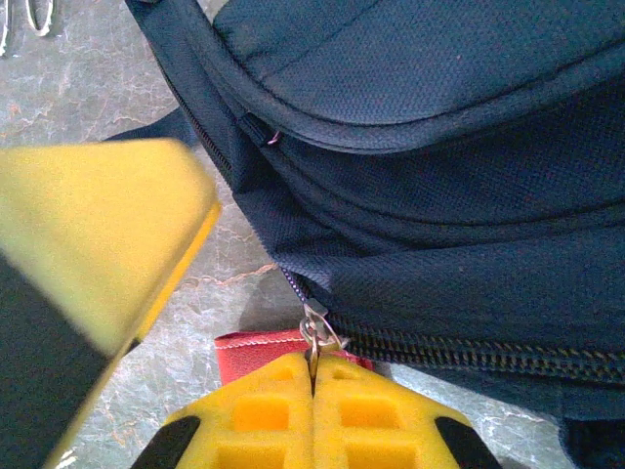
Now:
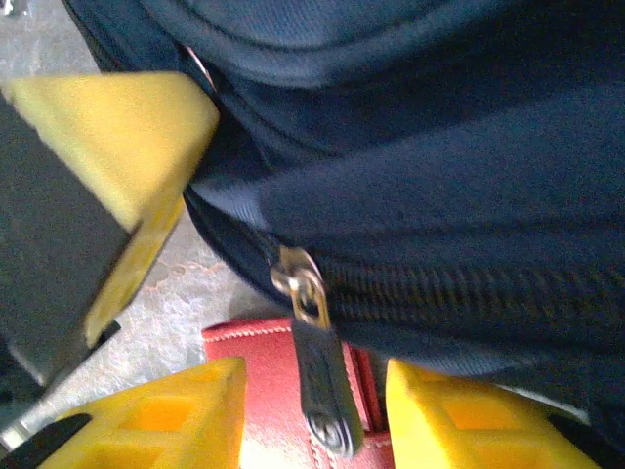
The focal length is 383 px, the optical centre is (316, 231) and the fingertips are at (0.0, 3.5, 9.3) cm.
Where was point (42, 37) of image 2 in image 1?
[75, 59]
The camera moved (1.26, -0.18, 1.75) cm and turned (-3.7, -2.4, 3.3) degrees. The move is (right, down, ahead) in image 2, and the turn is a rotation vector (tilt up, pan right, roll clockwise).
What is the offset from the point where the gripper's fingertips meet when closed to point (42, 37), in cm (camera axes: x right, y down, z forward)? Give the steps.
Same point in image 1: (75, 59)
Lens distortion: small
Without the rotation = (75, 59) rotated by (3.7, 2.4, -3.3) degrees = (80, 47)
Disparity in x = 80 − 42 = 38 px
Pixels from centre = 80 − 316 = -236 px
Depth = (focal length × move right − pixels from centre × move ahead) / disparity = (383 × 1.26 − (-236) × 1.75) / 38 = (482.58 − (-413)) / 38 = 895.58 / 38 = 23.6 cm
Right of the camera ≈ -17.1 cm
Down from the camera ≈ -12.1 cm
From the fingertips = (right, down, depth) − fingertips = (-17.1, -12.1, 23.6) − (0.0, 3.5, 9.3) = (-17.1, -15.6, 14.3) cm
Between the fingers? no
